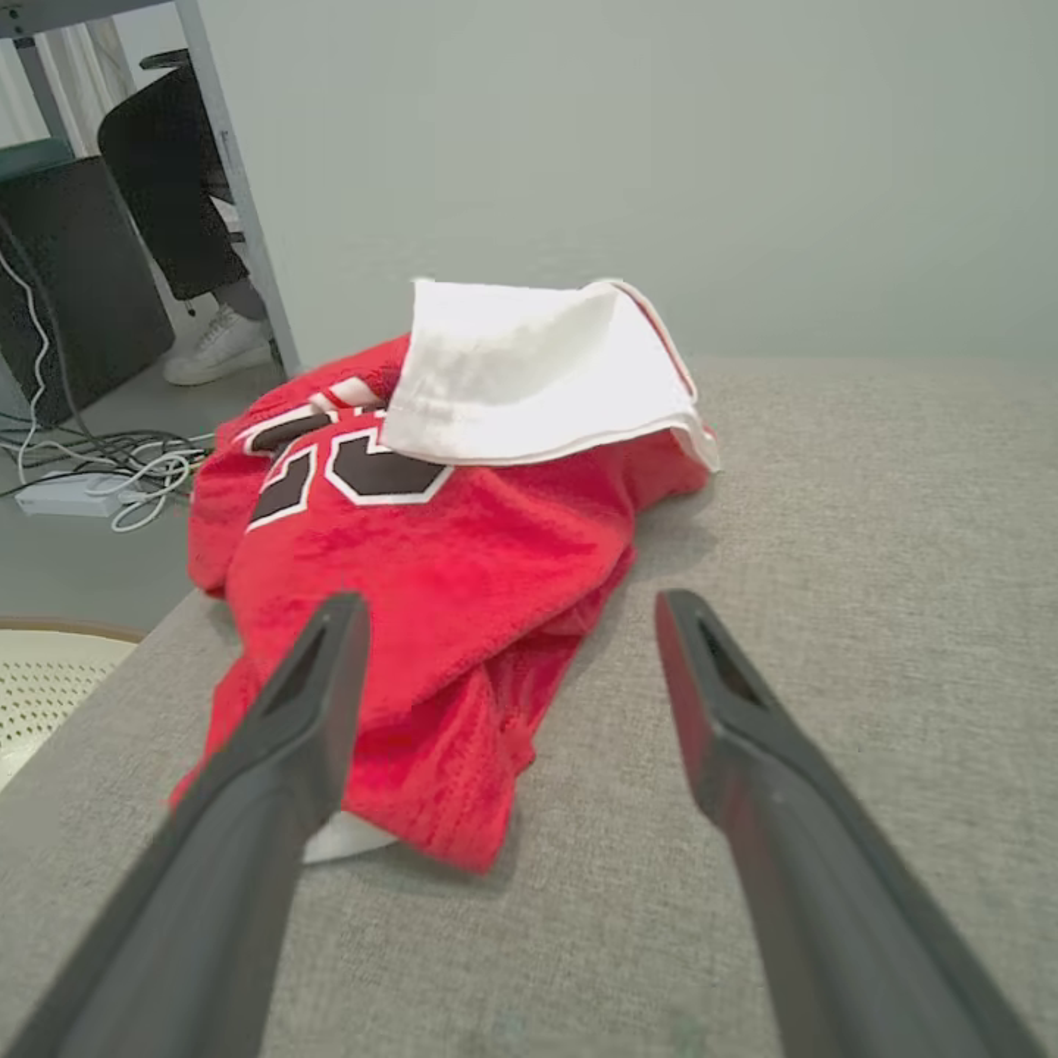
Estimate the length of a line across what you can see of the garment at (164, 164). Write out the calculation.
Physical size ≈ 36.6 cm
Edge pixels: (140, 90), (207, 291)
Size in the image = √((207 − 140)² + (291 − 90)²) = 212 px
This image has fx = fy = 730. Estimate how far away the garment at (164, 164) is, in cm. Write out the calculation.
Distance = focal length × physical size ÷ size in the image = 730 × 36.6 ÷ 212 = 126.0 cm
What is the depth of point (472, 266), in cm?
72.6
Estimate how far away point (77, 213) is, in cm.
139.2
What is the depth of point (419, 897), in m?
0.18
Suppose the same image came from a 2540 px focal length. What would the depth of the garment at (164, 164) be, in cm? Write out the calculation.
Distance = focal length × physical size ÷ size in the image = 2540 × 36.6 ÷ 212 = 438.5 cm
